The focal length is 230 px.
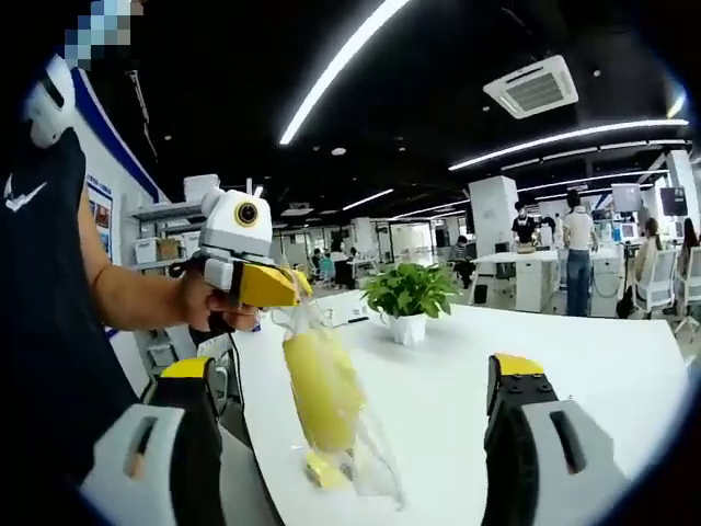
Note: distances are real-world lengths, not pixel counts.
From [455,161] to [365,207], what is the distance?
263.1 cm

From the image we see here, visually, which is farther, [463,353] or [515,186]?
[515,186]

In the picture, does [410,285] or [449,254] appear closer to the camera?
[410,285]

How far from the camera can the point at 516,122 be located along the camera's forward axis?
2.15 metres

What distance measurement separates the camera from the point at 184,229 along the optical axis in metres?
2.73

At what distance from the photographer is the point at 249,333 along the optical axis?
1190 mm

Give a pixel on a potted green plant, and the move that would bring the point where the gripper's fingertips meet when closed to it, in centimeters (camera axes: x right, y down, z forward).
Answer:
(409, 294), offset (19.2, 7.0, 67.3)

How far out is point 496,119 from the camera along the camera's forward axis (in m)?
2.22

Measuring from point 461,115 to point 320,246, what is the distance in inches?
186.87

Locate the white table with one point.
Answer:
[570,362]

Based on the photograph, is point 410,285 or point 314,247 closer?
point 410,285

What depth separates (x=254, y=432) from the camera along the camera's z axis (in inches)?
16.00

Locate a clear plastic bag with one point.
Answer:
(322, 391)

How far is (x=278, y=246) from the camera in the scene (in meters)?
5.99

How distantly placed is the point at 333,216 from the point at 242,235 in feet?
19.88

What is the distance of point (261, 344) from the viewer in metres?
1.01

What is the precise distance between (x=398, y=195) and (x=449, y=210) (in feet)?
4.79

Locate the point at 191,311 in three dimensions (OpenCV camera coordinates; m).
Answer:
(-0.191, 0.062, 0.220)

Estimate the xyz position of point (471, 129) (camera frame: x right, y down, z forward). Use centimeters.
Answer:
(170.9, -185.4, 260.5)

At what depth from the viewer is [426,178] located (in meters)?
4.79
